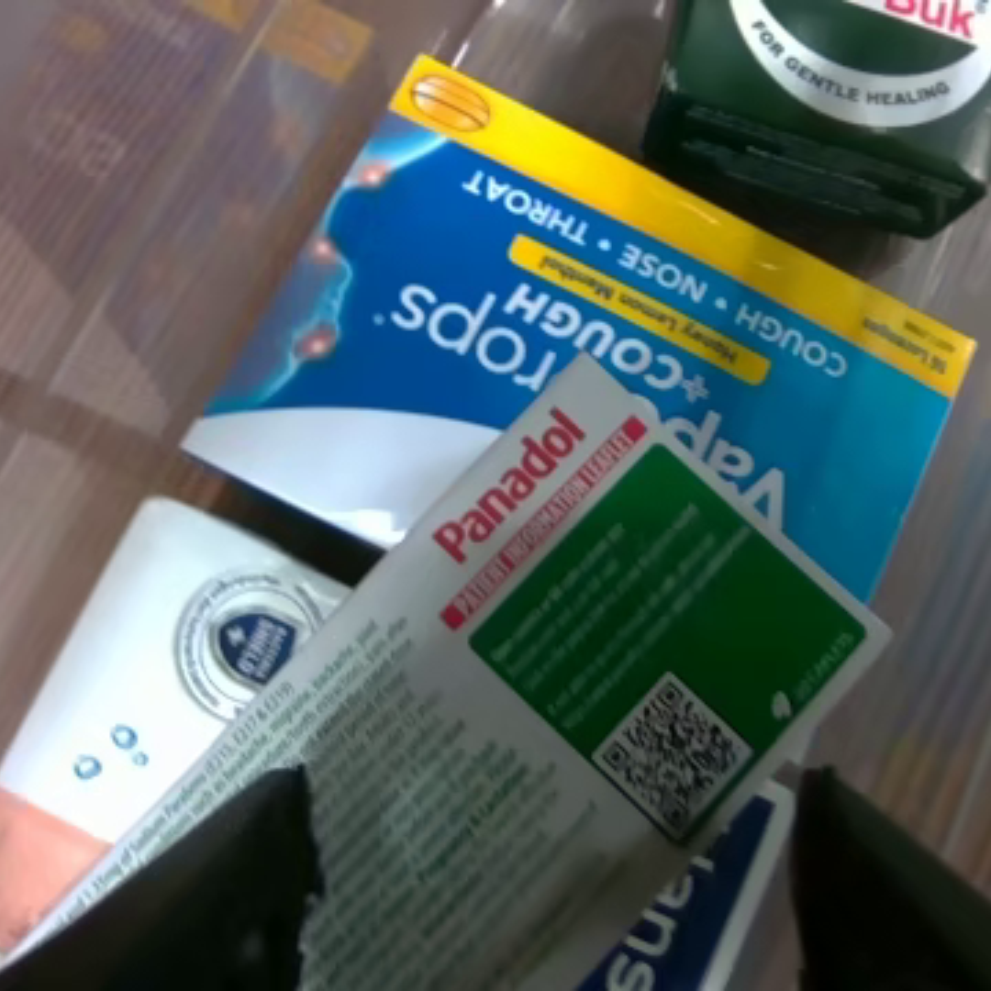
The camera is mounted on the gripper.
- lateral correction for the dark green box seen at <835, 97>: 51 millimetres right
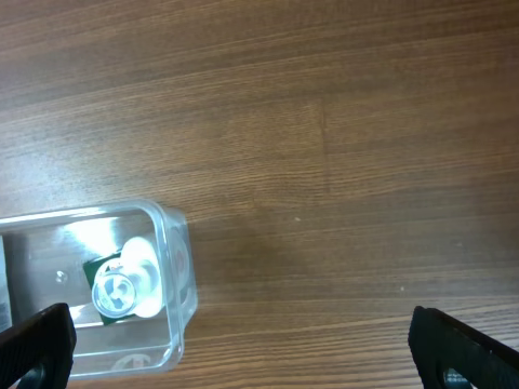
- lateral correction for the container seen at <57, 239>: 209 millimetres left
